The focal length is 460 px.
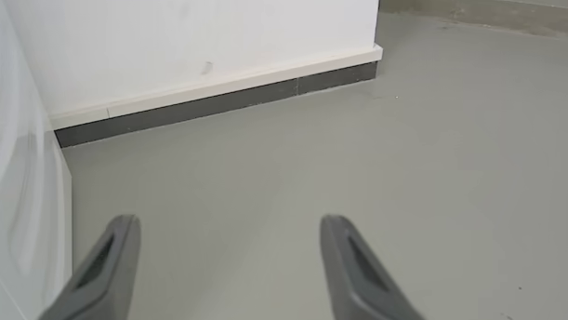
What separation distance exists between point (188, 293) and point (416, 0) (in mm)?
1101

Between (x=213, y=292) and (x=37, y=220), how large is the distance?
0.841ft

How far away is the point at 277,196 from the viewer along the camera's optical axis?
793 millimetres

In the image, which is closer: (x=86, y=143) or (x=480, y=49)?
(x=86, y=143)

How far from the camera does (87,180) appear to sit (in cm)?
83.2

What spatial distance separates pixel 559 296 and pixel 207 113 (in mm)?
693

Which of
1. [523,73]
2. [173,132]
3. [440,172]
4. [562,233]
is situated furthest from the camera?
[523,73]

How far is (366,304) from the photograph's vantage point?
8.8 centimetres

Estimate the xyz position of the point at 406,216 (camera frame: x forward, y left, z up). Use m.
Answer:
(0.760, -0.192, -0.090)

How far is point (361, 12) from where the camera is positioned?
3.196ft

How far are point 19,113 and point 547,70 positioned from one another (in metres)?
1.086

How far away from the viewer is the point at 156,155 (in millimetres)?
889

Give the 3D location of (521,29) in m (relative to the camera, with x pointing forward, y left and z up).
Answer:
(1.289, -0.601, 0.332)

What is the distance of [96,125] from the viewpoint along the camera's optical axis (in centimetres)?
92.0

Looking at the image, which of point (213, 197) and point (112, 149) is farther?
point (112, 149)

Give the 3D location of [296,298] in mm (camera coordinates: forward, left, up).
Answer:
(630, -16, -190)

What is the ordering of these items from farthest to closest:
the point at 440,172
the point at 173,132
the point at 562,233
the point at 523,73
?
the point at 523,73 → the point at 173,132 → the point at 440,172 → the point at 562,233

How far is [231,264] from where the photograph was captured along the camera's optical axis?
26.62 inches

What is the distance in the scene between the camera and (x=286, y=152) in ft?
2.924

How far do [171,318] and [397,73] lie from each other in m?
0.784

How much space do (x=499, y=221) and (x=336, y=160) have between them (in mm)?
282

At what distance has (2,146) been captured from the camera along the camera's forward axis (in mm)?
470
